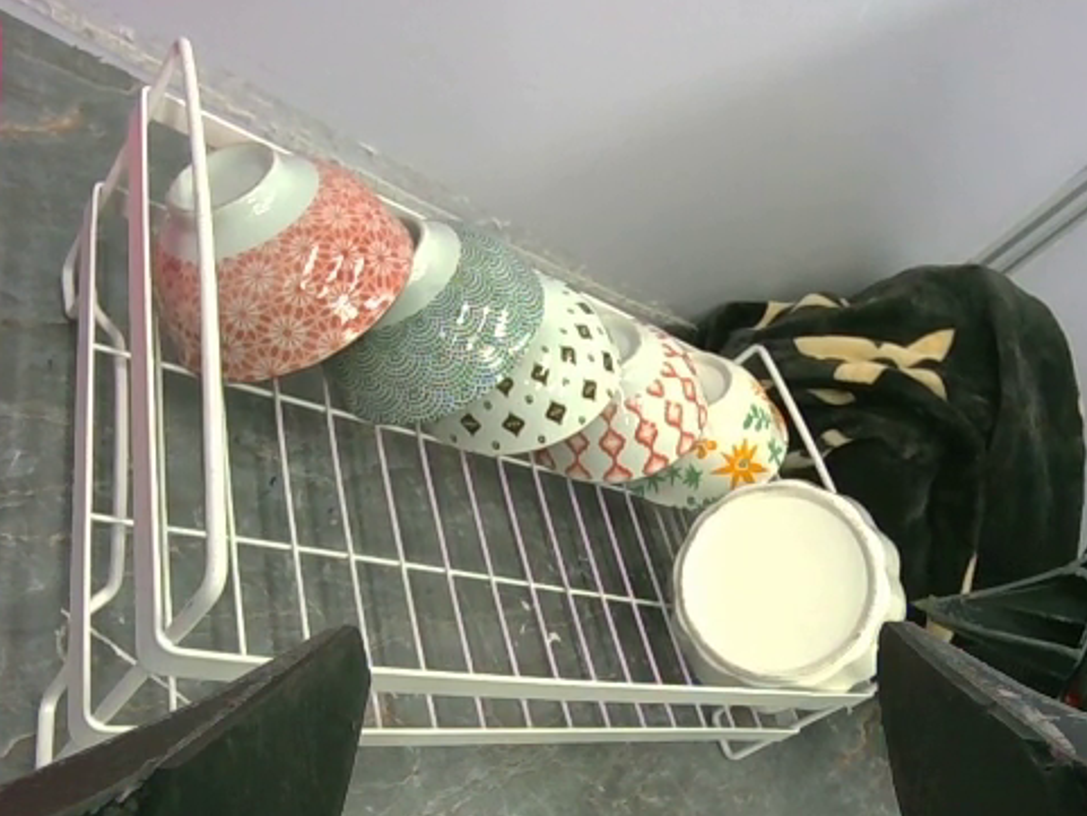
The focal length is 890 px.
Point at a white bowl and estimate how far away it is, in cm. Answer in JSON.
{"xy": [785, 577], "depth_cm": 49.2}
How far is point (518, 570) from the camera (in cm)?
52.5
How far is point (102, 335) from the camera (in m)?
0.399
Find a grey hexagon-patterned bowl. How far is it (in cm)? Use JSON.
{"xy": [419, 367], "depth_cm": 39.9}
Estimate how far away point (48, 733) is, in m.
0.302
